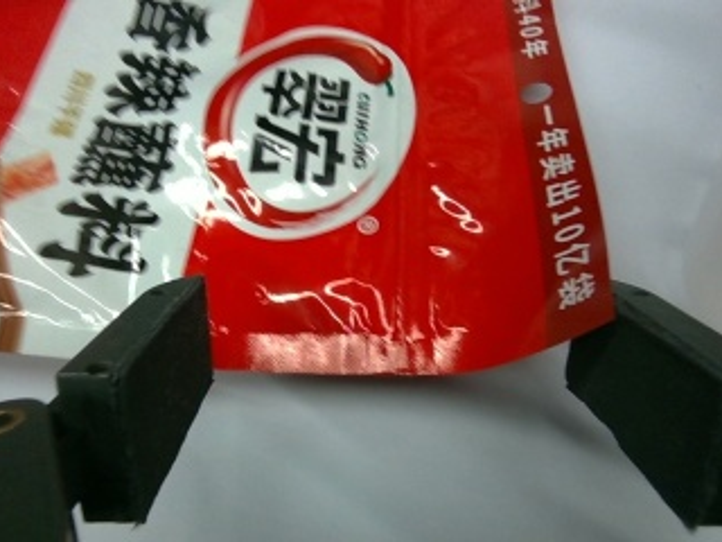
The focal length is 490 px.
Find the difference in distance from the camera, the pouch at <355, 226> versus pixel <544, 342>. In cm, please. 2.6 cm more distance.
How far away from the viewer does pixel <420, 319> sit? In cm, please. Estimated at 11.3 cm.
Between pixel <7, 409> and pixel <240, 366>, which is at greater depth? The farther one is pixel <240, 366>.
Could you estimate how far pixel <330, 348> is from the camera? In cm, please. Looks like 11.3 cm.
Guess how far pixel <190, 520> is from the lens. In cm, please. Close to 10.5 cm.
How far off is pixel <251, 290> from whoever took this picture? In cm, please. Approximately 12.2 cm.
